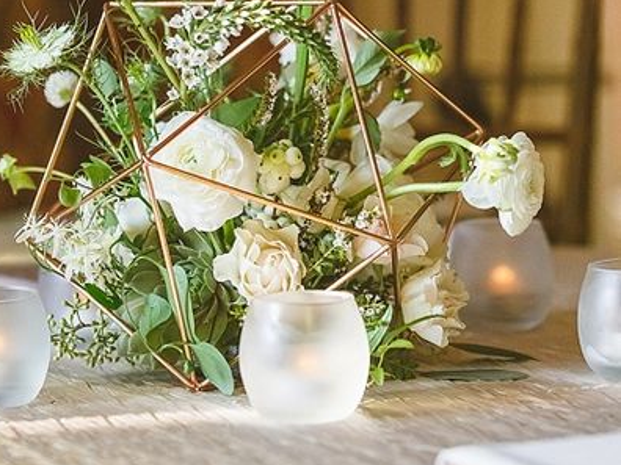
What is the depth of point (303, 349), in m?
1.677
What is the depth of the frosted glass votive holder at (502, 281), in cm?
196.9
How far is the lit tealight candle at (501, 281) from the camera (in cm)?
196.7
